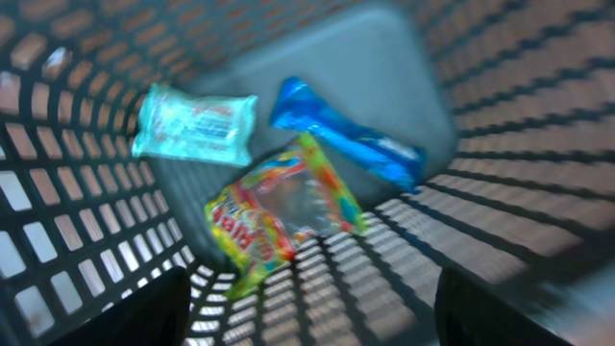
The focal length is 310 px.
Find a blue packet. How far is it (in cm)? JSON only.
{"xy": [351, 144], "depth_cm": 35.9}
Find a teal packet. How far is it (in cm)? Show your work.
Pixel: (193, 122)
Edges: (138, 119), (251, 132)
Apparent span = √((251 − 138)² + (132 − 119)²) = 114 px
True span ≈ 12.5 cm
Distance = focal length × true span / apparent span = 310 × 12.5 / 114 = 34.0 cm
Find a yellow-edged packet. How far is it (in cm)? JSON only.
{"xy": [279, 208], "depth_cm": 35.0}
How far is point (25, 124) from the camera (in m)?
0.222
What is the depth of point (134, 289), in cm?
26.3
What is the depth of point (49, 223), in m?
0.217
